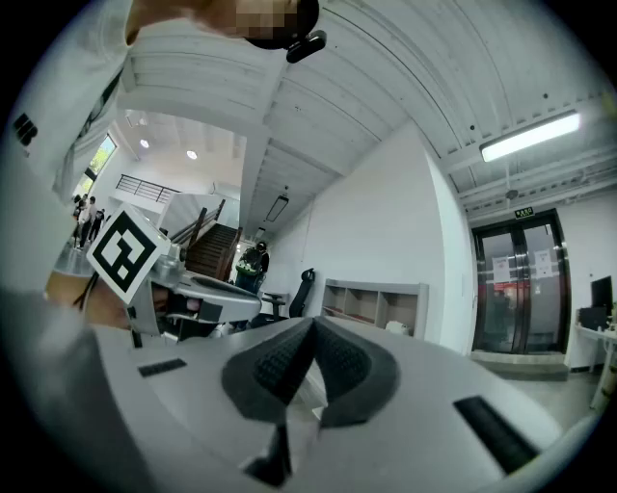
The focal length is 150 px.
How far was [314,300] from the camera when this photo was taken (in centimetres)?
164.9

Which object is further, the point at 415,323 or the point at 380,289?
the point at 380,289

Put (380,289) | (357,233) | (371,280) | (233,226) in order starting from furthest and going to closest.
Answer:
1. (233,226)
2. (357,233)
3. (371,280)
4. (380,289)

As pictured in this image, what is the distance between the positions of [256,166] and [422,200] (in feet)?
6.92

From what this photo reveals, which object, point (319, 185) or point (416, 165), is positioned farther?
point (319, 185)

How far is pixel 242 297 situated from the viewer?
15.7 cm

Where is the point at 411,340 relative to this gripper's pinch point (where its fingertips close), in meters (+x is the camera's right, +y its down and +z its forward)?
(0.061, 0.000, -0.044)

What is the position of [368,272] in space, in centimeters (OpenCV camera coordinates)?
(44.3, 21.5, 109.8)

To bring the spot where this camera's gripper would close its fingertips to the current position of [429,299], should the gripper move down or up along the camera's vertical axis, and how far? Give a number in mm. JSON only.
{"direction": "down", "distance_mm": 246}

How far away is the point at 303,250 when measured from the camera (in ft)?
7.95

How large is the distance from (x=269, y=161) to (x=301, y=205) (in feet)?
3.96

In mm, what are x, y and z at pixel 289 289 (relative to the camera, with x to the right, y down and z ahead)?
(-399, 774, 2451)

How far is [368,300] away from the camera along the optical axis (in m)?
1.01

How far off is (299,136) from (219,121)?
92.8cm

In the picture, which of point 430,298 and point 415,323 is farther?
point 430,298

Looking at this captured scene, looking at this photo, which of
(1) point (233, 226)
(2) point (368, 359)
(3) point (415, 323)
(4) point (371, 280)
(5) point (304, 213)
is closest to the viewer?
(2) point (368, 359)

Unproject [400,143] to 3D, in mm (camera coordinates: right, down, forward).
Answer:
(838, -966, 1101)

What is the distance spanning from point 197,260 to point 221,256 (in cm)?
222.8

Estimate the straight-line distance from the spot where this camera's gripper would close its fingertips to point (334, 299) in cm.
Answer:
134.0

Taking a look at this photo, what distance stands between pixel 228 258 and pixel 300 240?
4.951ft

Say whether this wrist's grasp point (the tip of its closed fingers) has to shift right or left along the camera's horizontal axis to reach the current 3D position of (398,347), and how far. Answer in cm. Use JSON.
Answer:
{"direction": "right", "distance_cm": 5.0}

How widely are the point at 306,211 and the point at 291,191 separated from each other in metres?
0.50

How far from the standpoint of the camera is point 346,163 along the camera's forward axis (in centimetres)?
178.4

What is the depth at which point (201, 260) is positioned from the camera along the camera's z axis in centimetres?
393.9

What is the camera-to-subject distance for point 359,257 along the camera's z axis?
123.8 cm

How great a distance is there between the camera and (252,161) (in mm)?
1816

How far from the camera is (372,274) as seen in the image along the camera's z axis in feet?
3.46
